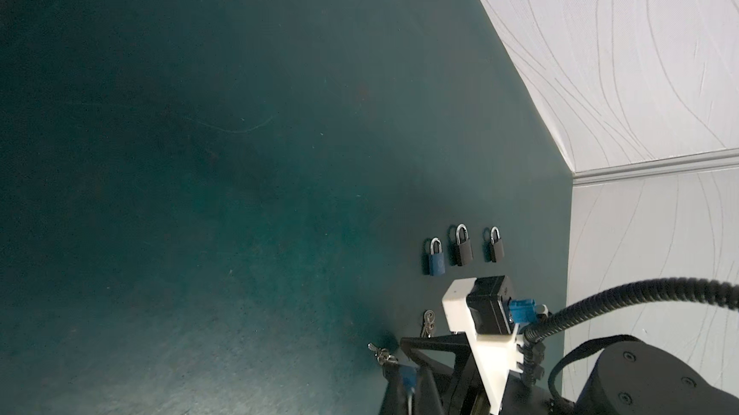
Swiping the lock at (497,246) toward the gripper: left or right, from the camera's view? left
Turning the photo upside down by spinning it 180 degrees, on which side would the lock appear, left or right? left
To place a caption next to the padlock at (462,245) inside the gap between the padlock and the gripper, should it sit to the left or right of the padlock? left
